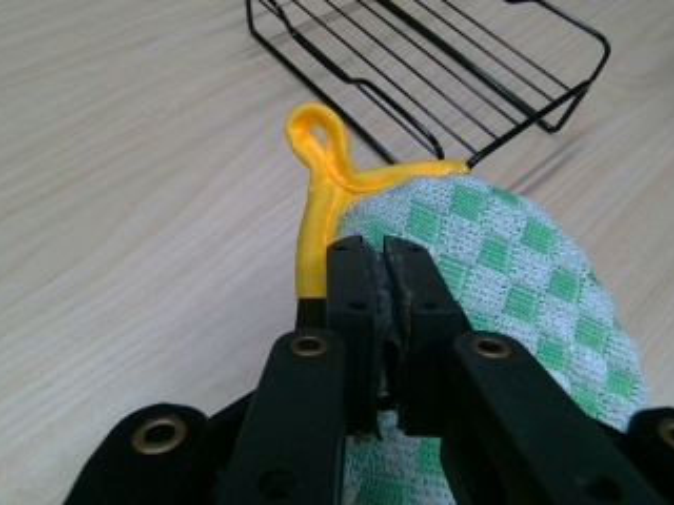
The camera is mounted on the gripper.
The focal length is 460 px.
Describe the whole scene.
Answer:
A black robotic gripper reaches in from the bottom of the view over a green and white checkered fabric item with yellow trim and a loop. A black wire rack stands beyond it, and both rest on a light surface with a wood grain pattern.
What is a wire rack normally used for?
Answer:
A wire rack is normally used to hold or cool food, or to let items drain.
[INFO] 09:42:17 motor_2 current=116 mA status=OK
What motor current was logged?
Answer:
The logged motor current was 116 mA.
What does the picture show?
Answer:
A black gripper is over a green and white checkered fabric item with yellow trim, near a black wire rack.
How far back from the lens is the cloth seen at (502, 261)? No need to be exact.
Answer:
It's 13 centimeters away.
